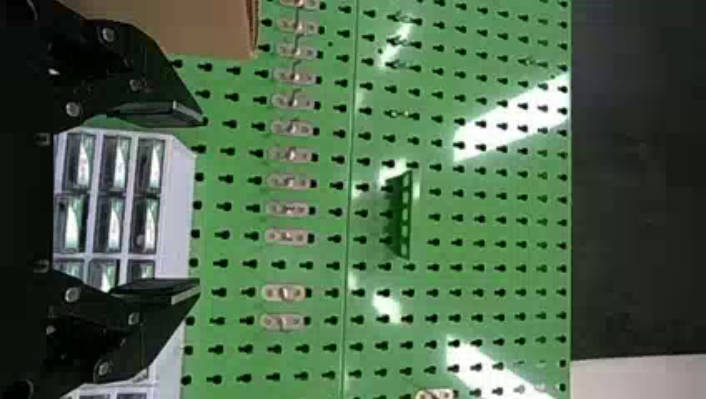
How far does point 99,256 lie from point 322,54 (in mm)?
564

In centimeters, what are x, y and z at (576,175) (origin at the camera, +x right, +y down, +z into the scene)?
(60.6, -7.5, 97.3)

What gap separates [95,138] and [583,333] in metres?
1.187

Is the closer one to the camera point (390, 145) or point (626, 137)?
point (390, 145)

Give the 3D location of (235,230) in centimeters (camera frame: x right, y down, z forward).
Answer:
(-23.6, 5.5, 71.3)

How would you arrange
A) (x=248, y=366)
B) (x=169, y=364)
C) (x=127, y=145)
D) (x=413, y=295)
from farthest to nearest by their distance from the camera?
(x=413, y=295) → (x=248, y=366) → (x=169, y=364) → (x=127, y=145)

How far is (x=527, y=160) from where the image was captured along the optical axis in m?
0.856

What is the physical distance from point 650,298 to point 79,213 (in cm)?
136.1

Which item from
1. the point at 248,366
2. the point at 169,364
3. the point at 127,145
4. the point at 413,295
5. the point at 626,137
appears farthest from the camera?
the point at 626,137

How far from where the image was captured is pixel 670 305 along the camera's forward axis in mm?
1029

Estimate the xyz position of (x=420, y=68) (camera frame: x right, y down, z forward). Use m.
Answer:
(0.150, -0.307, 0.819)

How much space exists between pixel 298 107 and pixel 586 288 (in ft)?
2.960

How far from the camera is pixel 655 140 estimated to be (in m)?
1.024

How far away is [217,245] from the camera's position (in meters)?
0.704

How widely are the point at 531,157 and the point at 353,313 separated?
1.830 feet

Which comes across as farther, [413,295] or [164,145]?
[413,295]

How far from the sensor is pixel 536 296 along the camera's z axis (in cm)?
83.9

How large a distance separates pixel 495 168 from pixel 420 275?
0.306m

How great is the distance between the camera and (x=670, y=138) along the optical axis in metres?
1.036

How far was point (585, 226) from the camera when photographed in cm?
98.2

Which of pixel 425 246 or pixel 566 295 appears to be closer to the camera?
pixel 425 246

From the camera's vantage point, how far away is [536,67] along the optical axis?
0.878 meters

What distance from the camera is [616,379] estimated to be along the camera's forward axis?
1031 mm
